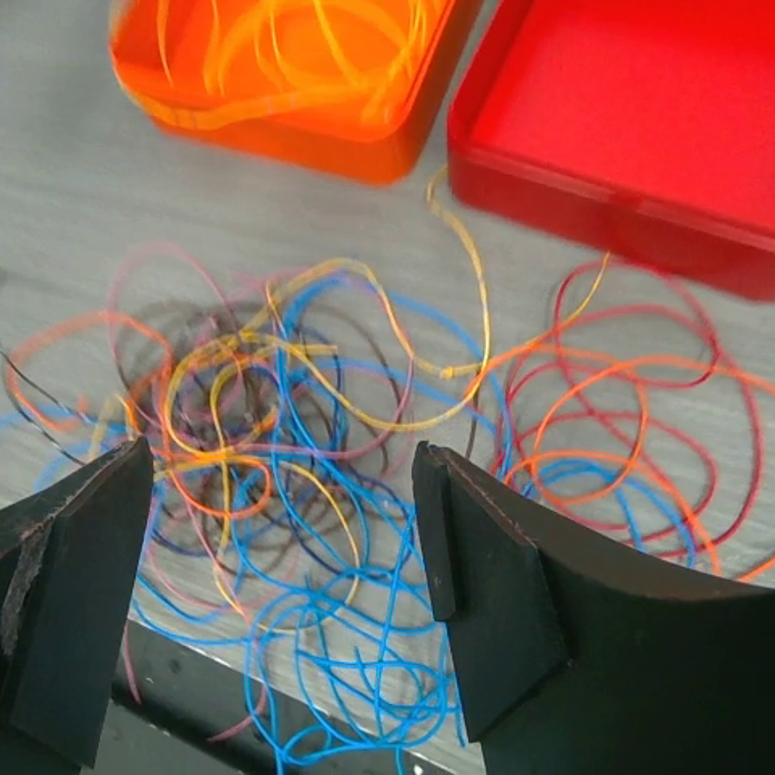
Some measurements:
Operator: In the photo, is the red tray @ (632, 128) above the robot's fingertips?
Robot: yes
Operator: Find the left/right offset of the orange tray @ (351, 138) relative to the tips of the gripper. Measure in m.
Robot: 0.031 to the right
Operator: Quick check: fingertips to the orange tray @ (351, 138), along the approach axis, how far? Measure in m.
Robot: 0.223
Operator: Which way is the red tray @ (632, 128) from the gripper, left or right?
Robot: right
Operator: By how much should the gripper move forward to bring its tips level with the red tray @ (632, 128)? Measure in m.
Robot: 0.237
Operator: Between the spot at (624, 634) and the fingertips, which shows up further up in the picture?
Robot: the fingertips
